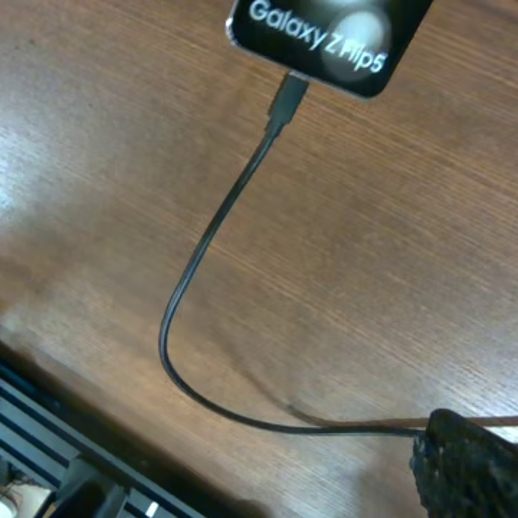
gap between jaw tips and the phone at (x=337, y=41)?
(A) 35.1 centimetres
(B) 14.4 centimetres
(C) 22.5 centimetres
B
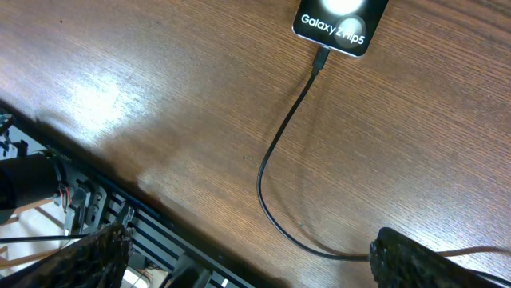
gap between jaw tips and the phone at (x=334, y=22)?
(A) 21.6 centimetres
(B) 13.4 centimetres
A
